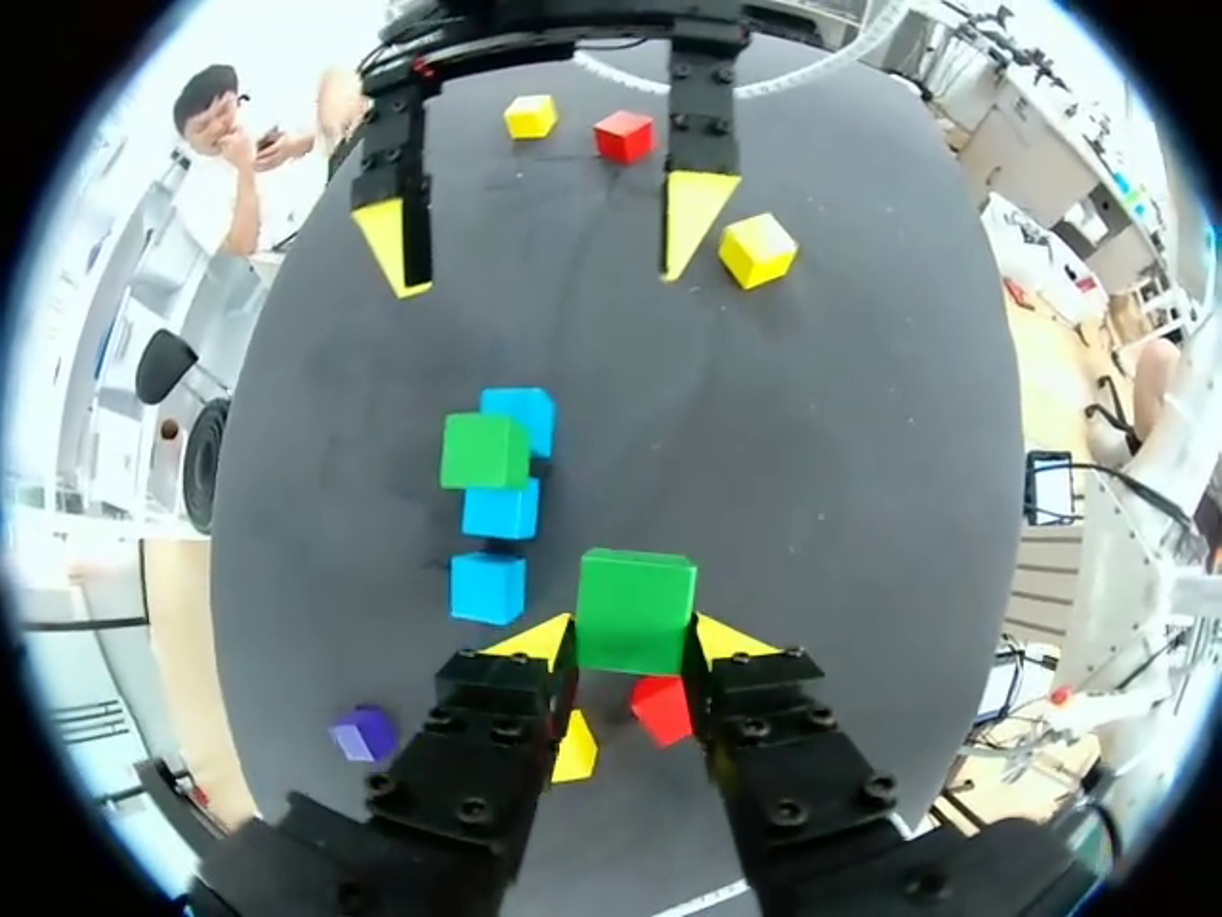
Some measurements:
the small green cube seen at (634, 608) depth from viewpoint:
10.0 centimeters.
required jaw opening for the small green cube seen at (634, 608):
3.0 centimeters.
